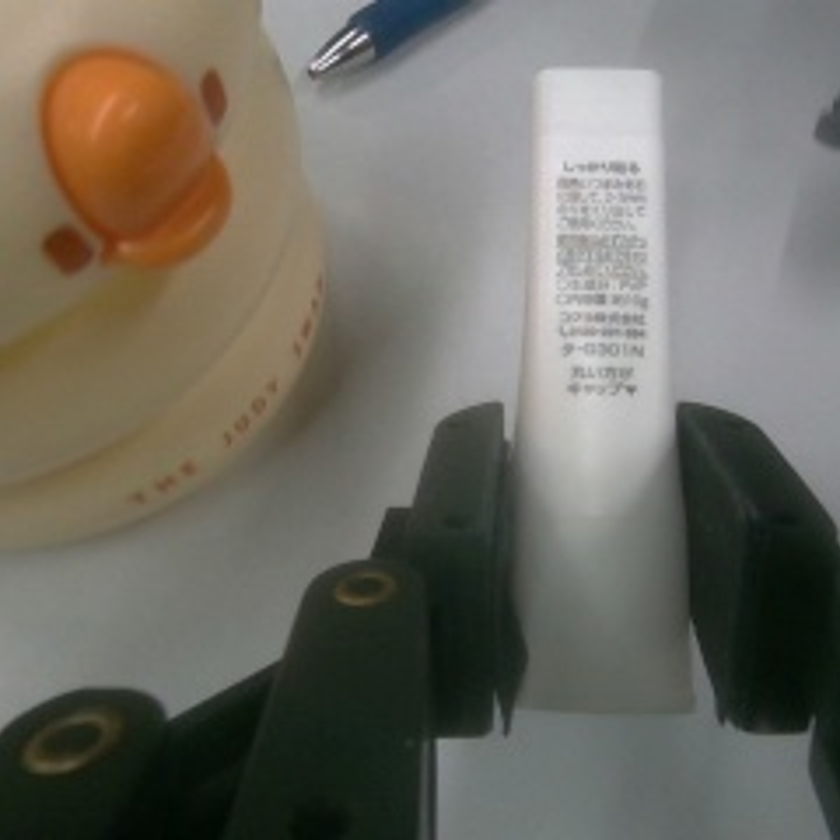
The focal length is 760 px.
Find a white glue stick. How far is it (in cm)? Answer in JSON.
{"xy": [596, 502], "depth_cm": 9.4}
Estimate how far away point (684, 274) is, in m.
0.181
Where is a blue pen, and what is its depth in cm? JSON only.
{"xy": [351, 57], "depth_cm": 18.4}
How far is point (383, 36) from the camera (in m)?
0.185
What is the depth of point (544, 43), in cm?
20.0
